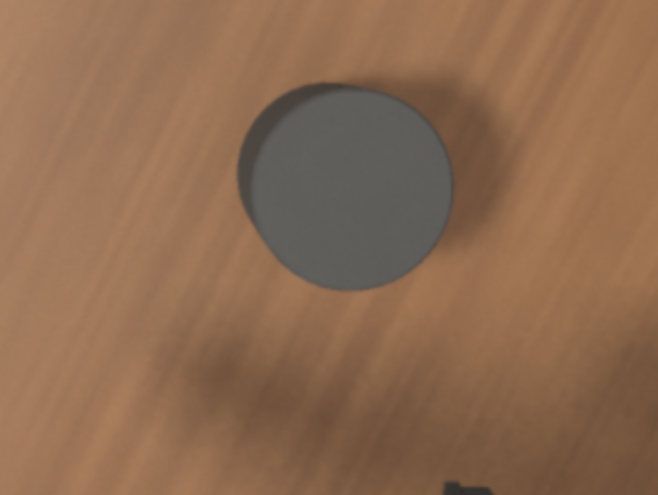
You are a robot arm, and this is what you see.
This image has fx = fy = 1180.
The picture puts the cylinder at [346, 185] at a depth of 20.4 cm.
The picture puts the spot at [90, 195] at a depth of 22.5 cm.
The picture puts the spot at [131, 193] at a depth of 22.7 cm.
